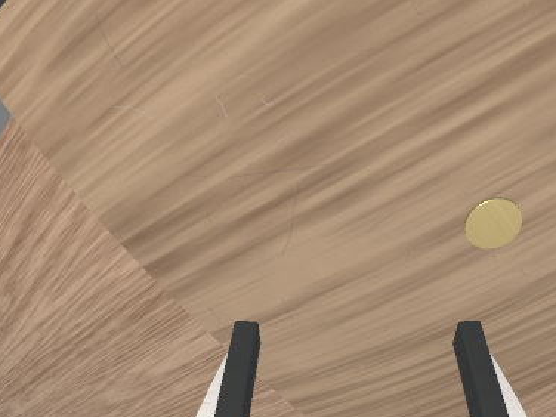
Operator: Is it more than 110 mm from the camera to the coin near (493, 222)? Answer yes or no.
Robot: Yes
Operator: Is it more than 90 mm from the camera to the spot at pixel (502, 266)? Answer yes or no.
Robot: Yes
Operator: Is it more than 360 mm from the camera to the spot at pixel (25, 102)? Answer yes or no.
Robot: No
